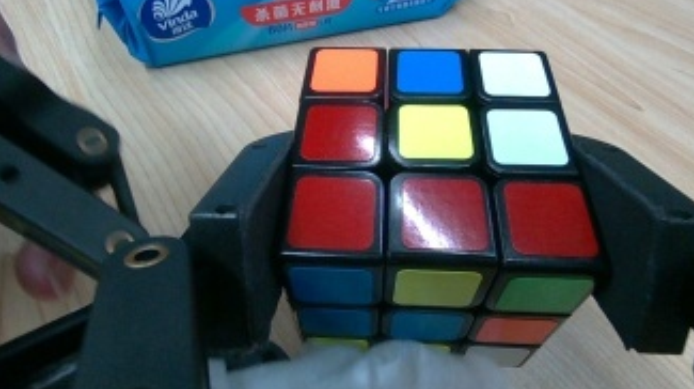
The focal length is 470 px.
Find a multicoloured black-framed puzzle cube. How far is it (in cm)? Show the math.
Location: (440, 249)
Edges: (290, 203), (591, 208)
Apparent size = sqrt((591 - 290)^2 + (208 - 203)^2) = 301 px
Real size ≈ 4.9 cm
Depth = focal length * real size / apparent size = 470 * 4.9 / 301 = 7.7 cm
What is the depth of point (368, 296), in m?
0.079
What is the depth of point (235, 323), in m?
0.066
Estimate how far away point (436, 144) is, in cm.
8.2
